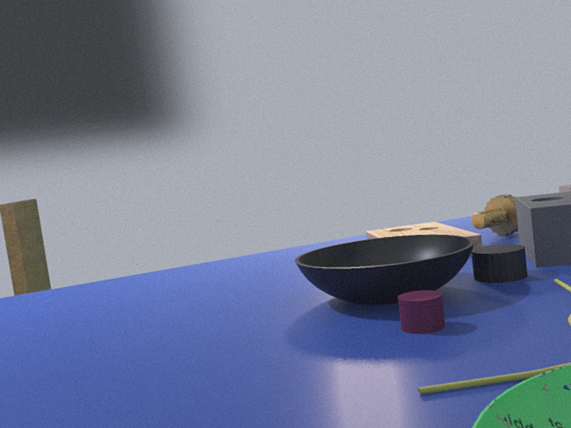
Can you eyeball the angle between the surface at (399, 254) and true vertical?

~37°

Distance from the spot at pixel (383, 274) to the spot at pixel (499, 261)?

~12.0 centimetres

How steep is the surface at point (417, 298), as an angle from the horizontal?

~2°

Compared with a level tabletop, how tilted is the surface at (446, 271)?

~55°

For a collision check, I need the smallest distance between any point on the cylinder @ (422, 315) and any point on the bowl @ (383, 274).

~2.3 centimetres

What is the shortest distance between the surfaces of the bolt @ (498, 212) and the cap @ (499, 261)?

~16.8 centimetres

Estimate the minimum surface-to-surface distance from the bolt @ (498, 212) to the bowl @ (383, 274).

~17.2 centimetres

